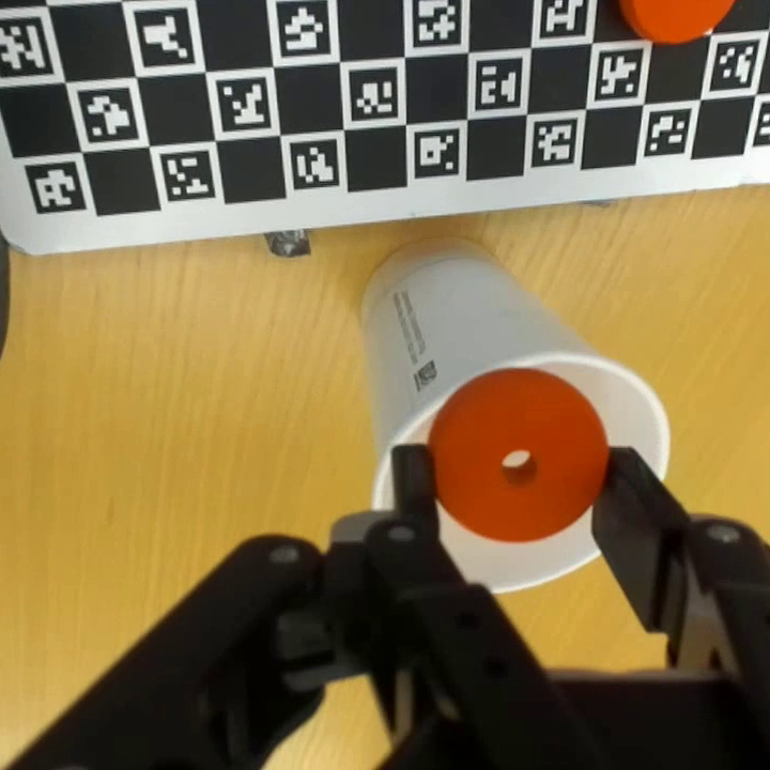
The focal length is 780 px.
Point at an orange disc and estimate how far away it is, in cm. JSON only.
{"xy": [519, 406], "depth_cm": 16.6}
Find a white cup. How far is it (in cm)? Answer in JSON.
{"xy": [435, 320], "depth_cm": 23.5}
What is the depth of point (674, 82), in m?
0.256
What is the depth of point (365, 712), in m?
0.468
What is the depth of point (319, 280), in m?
0.295
